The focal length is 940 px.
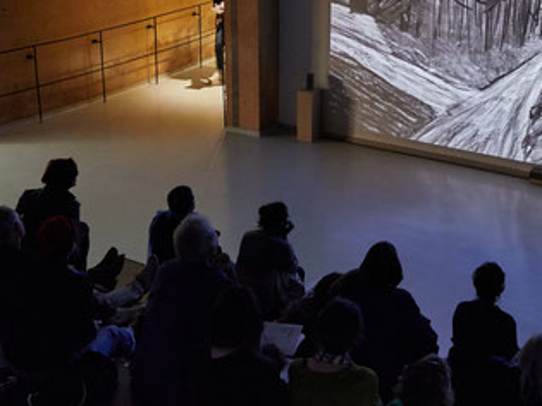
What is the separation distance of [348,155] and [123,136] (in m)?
2.51

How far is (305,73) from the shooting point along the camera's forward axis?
10.3 metres

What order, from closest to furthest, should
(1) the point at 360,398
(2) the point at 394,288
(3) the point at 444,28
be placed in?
(1) the point at 360,398
(2) the point at 394,288
(3) the point at 444,28

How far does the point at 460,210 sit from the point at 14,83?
18.2 ft

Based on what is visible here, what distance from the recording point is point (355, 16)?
9558 millimetres

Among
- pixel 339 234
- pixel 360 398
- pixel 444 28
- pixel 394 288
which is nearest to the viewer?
pixel 360 398

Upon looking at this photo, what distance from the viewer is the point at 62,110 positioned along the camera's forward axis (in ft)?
37.8

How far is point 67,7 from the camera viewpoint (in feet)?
37.0

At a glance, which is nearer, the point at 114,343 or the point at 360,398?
the point at 360,398

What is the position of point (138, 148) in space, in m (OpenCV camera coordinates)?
(-1.37, -0.56, 9.83)

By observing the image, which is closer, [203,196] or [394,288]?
[394,288]

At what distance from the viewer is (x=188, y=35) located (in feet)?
44.6

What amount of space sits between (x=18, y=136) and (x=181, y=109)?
2027 millimetres

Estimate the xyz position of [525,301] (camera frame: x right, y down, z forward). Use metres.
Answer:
(1.75, 0.68, 6.40)

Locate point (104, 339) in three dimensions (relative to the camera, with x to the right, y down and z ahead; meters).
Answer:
(-0.76, 0.62, 4.30)

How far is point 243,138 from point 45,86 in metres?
2.68

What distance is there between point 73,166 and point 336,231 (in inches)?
103

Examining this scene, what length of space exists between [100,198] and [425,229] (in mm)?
2864

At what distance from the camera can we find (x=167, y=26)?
13.1 meters

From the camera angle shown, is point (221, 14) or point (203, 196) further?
point (221, 14)

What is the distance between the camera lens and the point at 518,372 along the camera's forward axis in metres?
3.90

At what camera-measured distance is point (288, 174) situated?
9.03m

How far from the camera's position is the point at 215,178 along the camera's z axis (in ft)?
29.2
